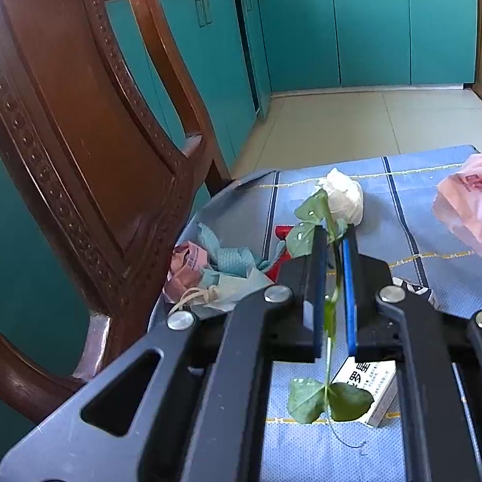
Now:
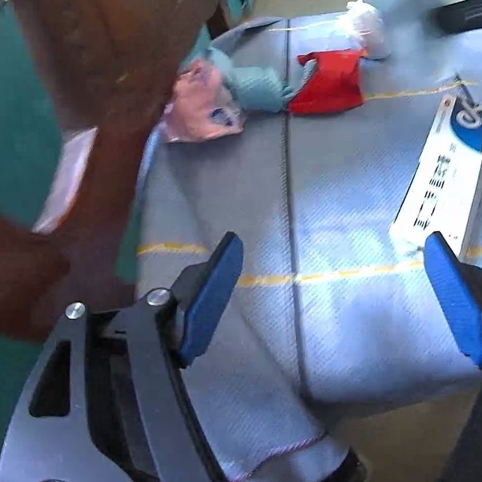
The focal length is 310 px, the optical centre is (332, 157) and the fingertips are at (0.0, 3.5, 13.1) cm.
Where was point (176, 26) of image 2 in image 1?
[170, 208]
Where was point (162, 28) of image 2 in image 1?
[157, 215]
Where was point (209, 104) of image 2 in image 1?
[198, 280]
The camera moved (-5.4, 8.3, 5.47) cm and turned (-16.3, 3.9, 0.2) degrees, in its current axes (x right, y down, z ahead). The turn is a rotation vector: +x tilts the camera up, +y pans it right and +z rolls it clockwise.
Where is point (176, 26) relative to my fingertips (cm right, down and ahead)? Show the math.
In image 1: (170, 208)
Lens distortion: too large to triangulate
Depth ~ 21.7 cm
Right of the camera ~ -12.9 cm
Down from the camera ~ -10.8 cm
From the fingertips = (right, down, depth) - fingertips = (-12.9, -10.8, 21.7) - (0.0, 3.5, 13.1) = (-12.9, -14.3, 8.6) cm
Would the fingertips close on that exact spot? no
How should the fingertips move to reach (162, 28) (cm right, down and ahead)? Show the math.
In image 1: (157, 215)
Lens distortion: too large to triangulate
Depth ~ 19.7 cm
Right of the camera ~ -13.0 cm
Down from the camera ~ -9.9 cm
From the fingertips = (right, down, depth) - fingertips = (-13.0, -9.9, 19.7) - (0.0, 3.5, 13.1) = (-13.0, -13.4, 6.6) cm
Would the fingertips close on that exact spot? no
